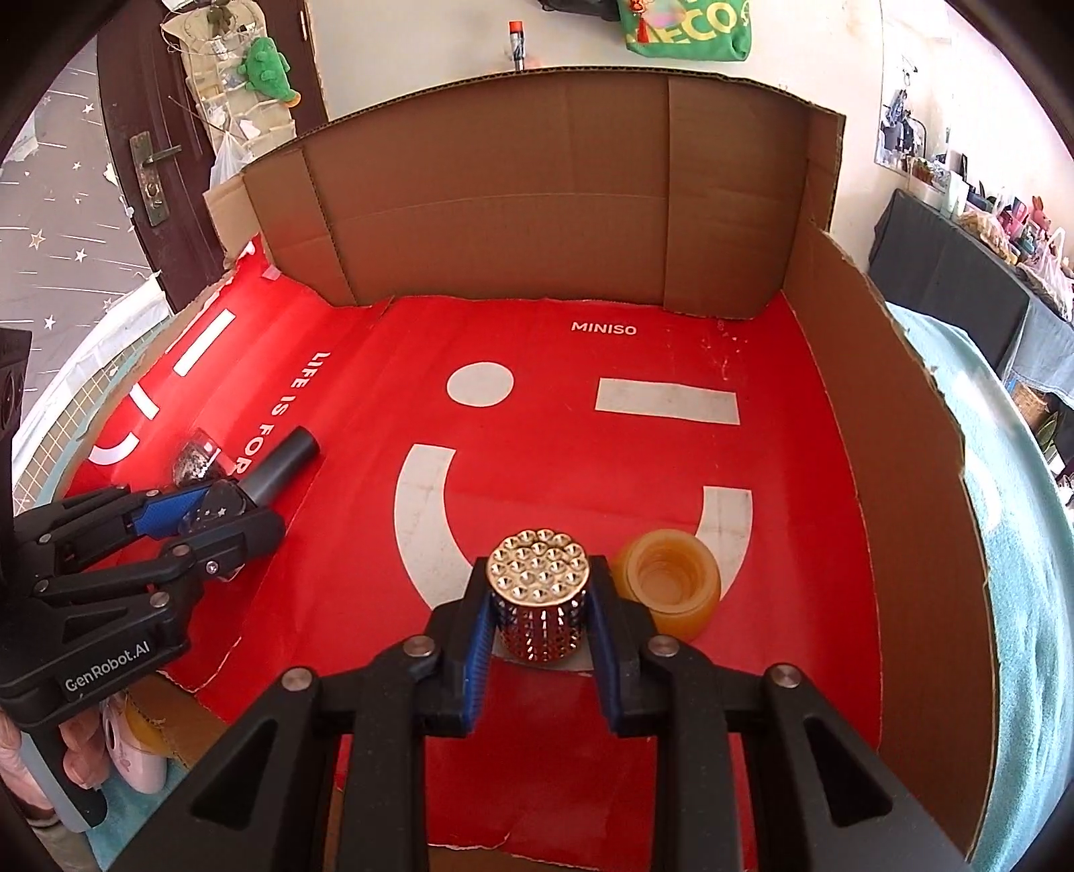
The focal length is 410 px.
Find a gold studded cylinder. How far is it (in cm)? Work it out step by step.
Location: (538, 570)
Edges: (493, 595), (584, 595)
Apparent span = 584 - 493 = 91 px
Real span: about 2.2 cm
Distance from the camera = focal length * real span / apparent span = 410 * 2.2 / 91 = 9.9 cm
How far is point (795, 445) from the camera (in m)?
0.14
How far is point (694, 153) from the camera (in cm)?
14.2
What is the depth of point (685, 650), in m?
0.07
